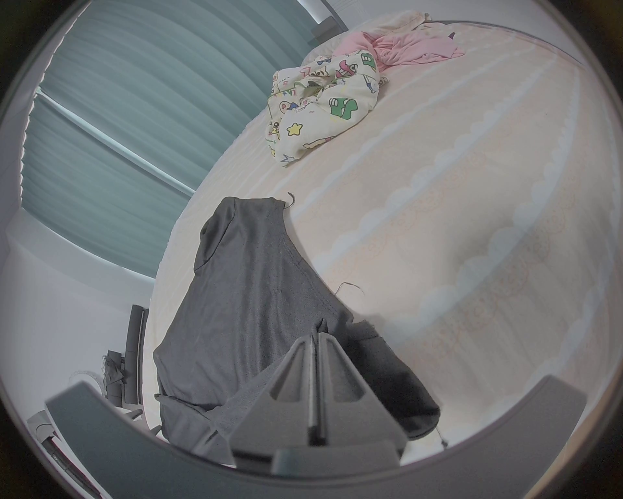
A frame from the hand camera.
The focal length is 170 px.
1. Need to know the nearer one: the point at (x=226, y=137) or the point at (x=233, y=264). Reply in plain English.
the point at (x=233, y=264)
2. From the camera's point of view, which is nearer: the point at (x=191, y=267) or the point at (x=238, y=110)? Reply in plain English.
The point at (x=191, y=267) is closest.
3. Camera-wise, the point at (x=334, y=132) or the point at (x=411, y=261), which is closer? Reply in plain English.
It's the point at (x=411, y=261).
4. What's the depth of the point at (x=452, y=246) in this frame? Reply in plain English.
Approximately 0.088 m.
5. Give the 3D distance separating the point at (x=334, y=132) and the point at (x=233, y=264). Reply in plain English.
0.232 m
